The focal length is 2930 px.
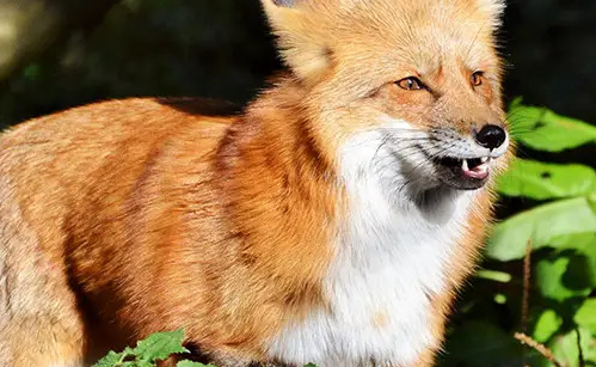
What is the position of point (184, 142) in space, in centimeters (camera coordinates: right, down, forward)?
(-29, -10, 757)

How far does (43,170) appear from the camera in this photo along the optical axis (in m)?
8.02

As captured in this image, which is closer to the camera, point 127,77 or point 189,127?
point 189,127

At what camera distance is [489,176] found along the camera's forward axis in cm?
701

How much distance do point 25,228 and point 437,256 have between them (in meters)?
1.35

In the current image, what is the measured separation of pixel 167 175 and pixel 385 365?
0.75 meters

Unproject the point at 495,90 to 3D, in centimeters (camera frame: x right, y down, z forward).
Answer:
(49, -23, 730)

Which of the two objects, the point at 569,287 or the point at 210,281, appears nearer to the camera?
the point at 210,281

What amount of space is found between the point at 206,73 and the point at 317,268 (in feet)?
20.9

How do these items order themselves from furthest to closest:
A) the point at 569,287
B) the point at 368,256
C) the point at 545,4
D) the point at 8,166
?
the point at 545,4 > the point at 569,287 > the point at 8,166 > the point at 368,256

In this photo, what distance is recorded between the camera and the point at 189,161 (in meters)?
7.42

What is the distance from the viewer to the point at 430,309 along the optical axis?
7.22 meters

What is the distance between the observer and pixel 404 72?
6.99 meters

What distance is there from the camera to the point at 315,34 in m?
7.14

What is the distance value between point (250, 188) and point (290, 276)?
10.9 inches

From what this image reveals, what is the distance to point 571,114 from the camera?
12.4m

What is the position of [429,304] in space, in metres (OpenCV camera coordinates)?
(0.32, 0.30, 7.19)

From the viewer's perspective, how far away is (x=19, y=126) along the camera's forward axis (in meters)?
8.57

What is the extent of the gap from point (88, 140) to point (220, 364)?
124 centimetres

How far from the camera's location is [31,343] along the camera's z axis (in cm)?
789

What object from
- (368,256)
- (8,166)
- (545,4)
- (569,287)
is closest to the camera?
(368,256)

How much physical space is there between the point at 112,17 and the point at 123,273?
6307mm

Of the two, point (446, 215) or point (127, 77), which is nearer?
point (446, 215)
